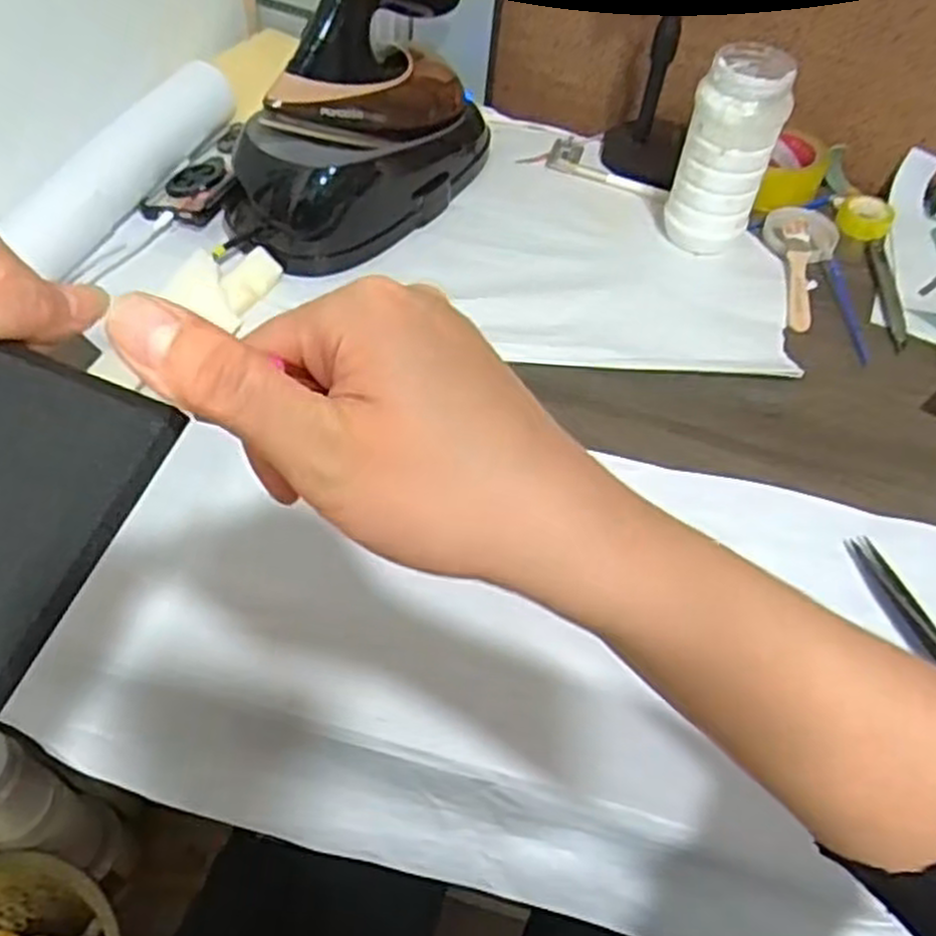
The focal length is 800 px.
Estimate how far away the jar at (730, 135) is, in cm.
72.8
